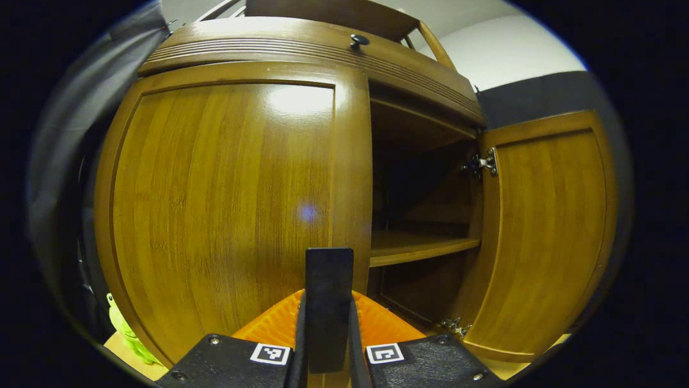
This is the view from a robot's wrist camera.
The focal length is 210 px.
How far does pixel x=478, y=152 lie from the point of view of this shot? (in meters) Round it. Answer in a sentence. The distance between the lens and pixel x=478, y=152 is 0.31m.
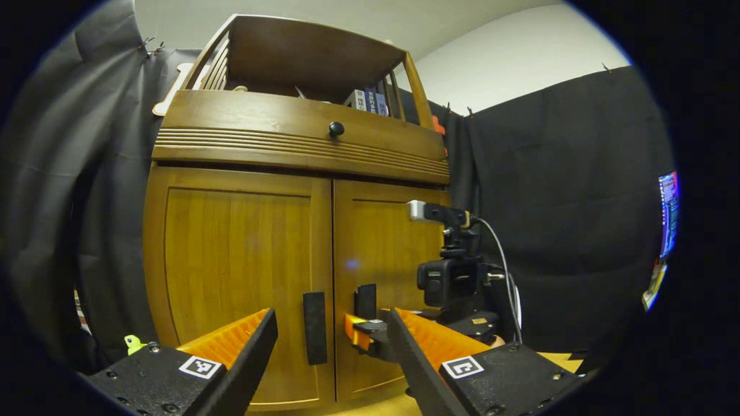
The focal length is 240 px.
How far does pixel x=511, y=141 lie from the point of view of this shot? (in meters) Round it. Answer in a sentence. The distance between the lens and pixel x=511, y=141 is 1.03m.
